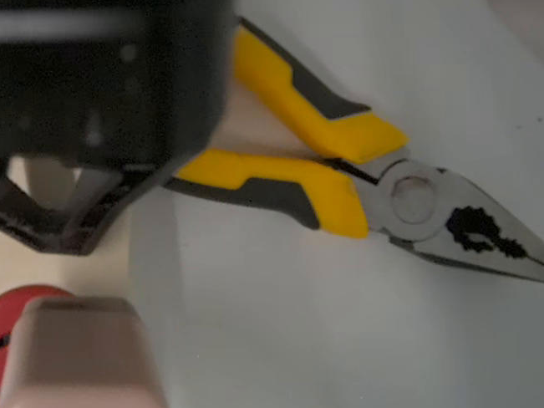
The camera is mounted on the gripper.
| distance camera to the point at x=494, y=394 | 0.204 m |
| dist the point at x=378, y=349 to the point at x=369, y=225 | 0.040 m |
| the point at x=312, y=265 z-depth | 0.184 m |
| depth reading for the point at x=477, y=276 | 0.200 m |
| measured depth of the point at x=278, y=52 | 0.168 m |
| estimated 3D distance, the point at x=477, y=276 to the point at x=278, y=52 | 0.087 m |
| camera range to the point at x=424, y=201 | 0.177 m |
| the point at x=369, y=225 depth estimate | 0.172 m |
